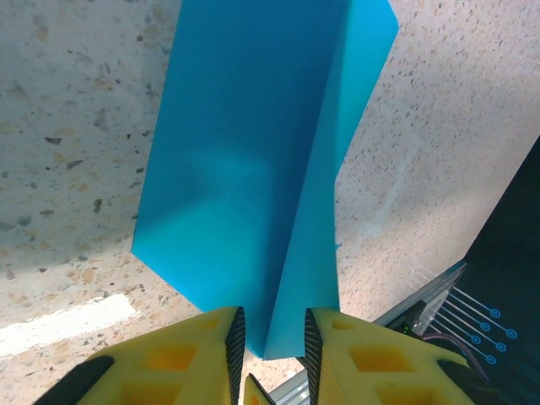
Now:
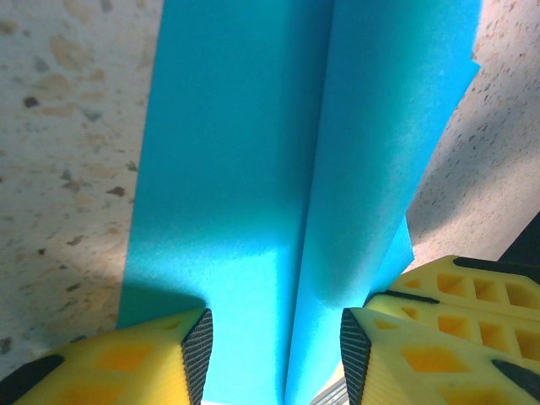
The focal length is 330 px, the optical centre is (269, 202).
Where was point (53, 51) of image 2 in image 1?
[154, 12]
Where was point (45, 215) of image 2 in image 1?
[134, 110]
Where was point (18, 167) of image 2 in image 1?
[127, 76]
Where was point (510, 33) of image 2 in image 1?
[418, 33]
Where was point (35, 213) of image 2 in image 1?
[130, 108]
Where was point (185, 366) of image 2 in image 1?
on the gripper
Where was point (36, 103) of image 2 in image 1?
[142, 39]
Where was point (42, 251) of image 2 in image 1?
[128, 136]
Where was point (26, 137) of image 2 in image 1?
[134, 58]
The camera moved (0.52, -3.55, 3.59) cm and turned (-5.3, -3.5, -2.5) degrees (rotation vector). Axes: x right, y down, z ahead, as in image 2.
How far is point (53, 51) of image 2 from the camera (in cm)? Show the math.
Match in image 1: (154, 12)
Lens distortion: small
With the camera's turn undone = (154, 12) rotated by (5.3, 3.5, 2.5) degrees = (179, -32)
Disparity in x = 179 - 53 = 126 px
Pixels from centre = 179 - 269 = -90 px
Depth = (focal length * move right - pixels from centre * move ahead) / disparity = (330 * 0.52 - (-90) * 3.59) / 126 = (171.6 - (-323.1)) / 126 = 494.7 / 126 = 3.9 cm
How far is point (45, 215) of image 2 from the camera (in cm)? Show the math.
Match in image 1: (134, 110)
Lens distortion: small
With the camera's turn undone = (134, 110) rotated by (5.3, 3.5, 2.5) degrees = (158, 73)
Disparity in y = 73 - 215 = -142 px
Pixels from centre = 73 - 202 = -129 px
Depth = (focal length * move down - pixels from centre * move ahead) / disparity = (330 * (-3.55) - (-129) * 3.59) / (-142) = (-1171.5 - (-463.11)) / (-142) = -708.39 / (-142) = 5.0 cm
